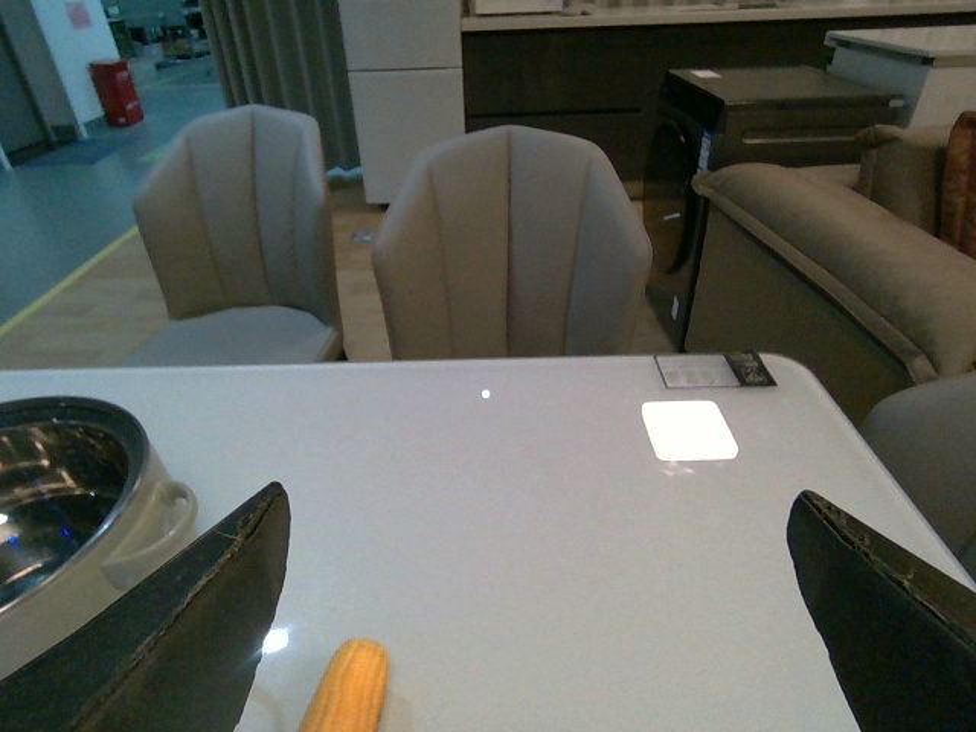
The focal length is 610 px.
<question>Give the distance from the end effector fingertips to the pot at x=113, y=519. Answer in mm. No need to be exact. Write numbers in words.</question>
<answer>Three hundred seventy-six millimetres.</answer>
<question>Ignoring left-right and up-down, how far ahead of the fingers along the gripper's pointing direction is the corn at x=346, y=702, in mm? No need to be exact. Write numbers in words.</question>
<answer>One hundred forty-four millimetres.</answer>
<question>What's the planar correction from the current tool axis to the corn at x=346, y=702, in mm? No need to be exact. Write numbers in words.</question>
<answer>Ninety-six millimetres left / two hundred ninety-two millimetres down.</answer>
